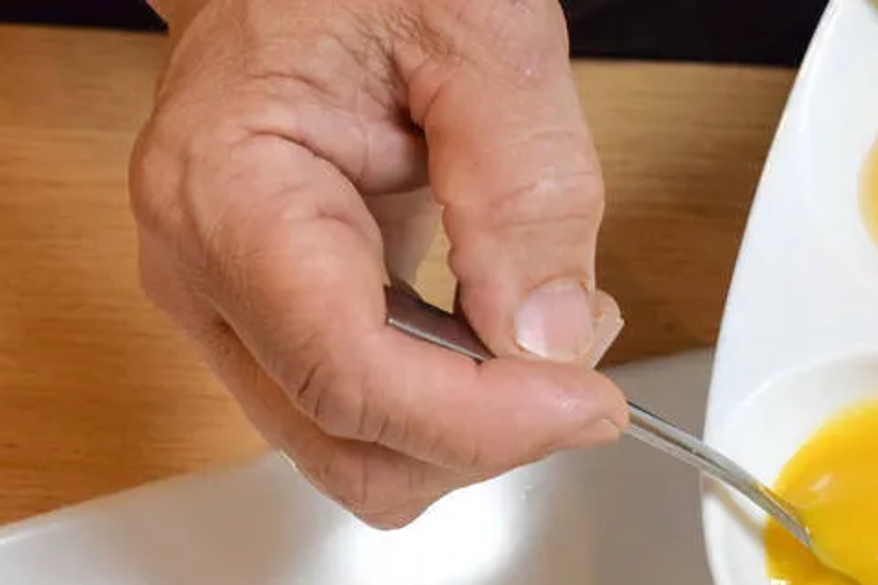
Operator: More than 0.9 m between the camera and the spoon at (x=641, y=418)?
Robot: no
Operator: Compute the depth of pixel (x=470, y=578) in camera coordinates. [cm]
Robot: 52.8
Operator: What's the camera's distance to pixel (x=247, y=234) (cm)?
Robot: 41.1
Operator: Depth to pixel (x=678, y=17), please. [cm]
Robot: 59.2
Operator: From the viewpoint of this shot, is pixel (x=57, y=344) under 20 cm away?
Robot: no
